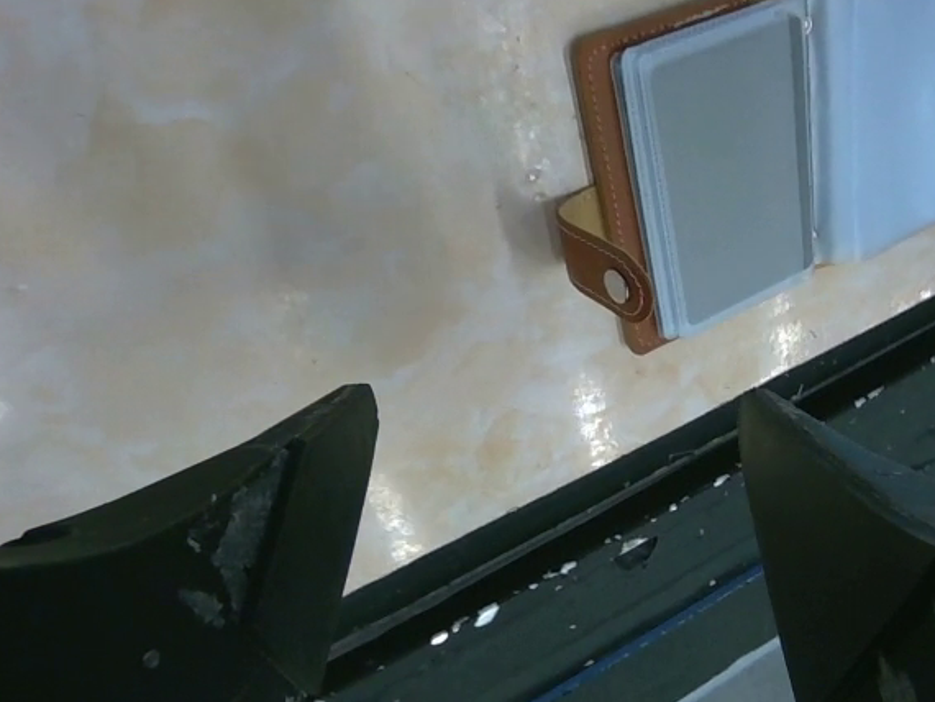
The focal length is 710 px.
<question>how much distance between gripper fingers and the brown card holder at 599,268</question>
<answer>5.6 cm</answer>
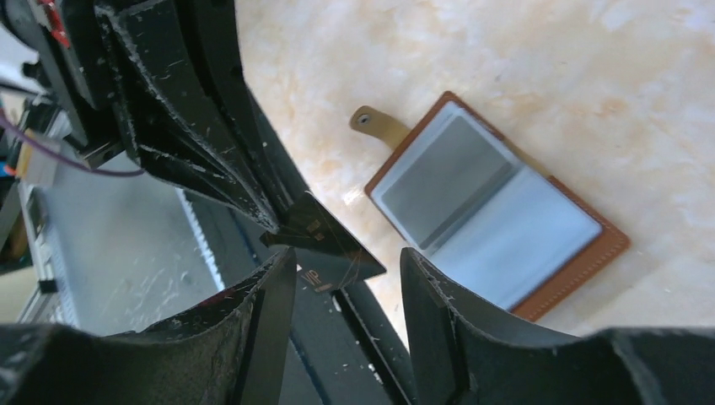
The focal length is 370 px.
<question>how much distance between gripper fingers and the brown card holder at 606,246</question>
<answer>13.9 cm</answer>
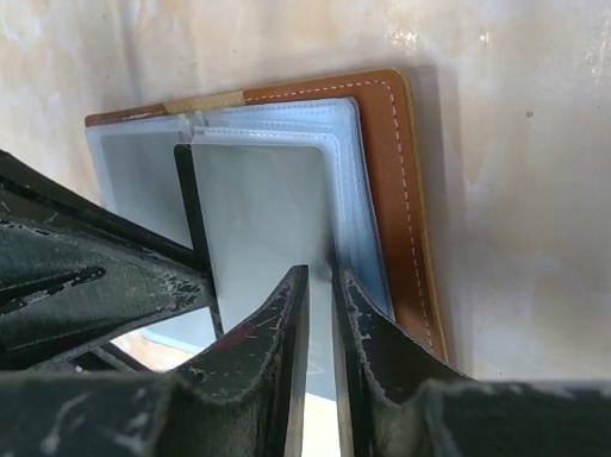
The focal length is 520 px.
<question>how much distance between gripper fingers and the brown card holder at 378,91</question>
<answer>5.5 cm</answer>
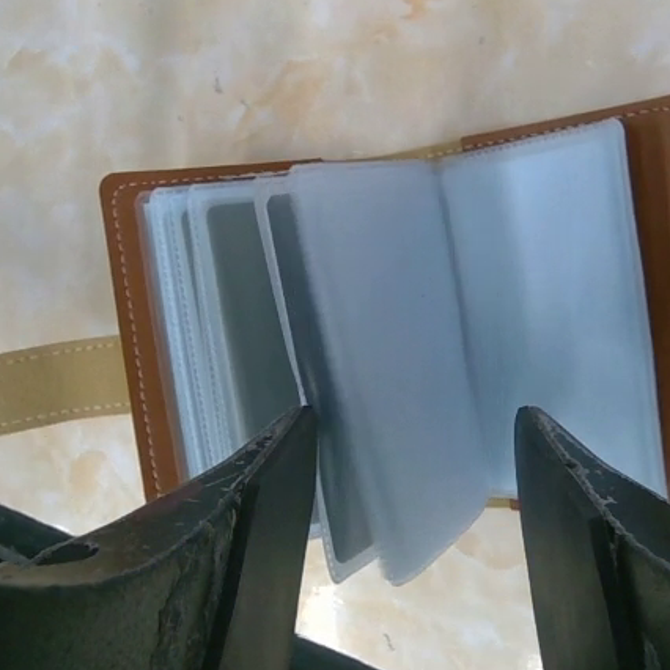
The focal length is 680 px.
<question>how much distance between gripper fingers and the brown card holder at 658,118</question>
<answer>9.3 cm</answer>
